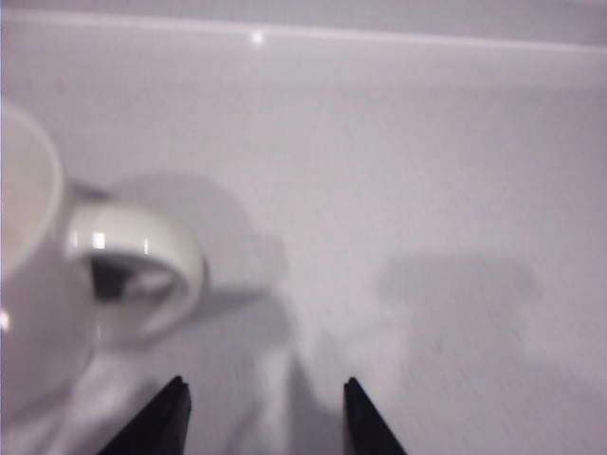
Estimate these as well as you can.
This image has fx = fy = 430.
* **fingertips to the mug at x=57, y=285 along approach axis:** 2.7 centimeters
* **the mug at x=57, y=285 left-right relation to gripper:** left
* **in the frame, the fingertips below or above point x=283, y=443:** above
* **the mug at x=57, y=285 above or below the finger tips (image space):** above
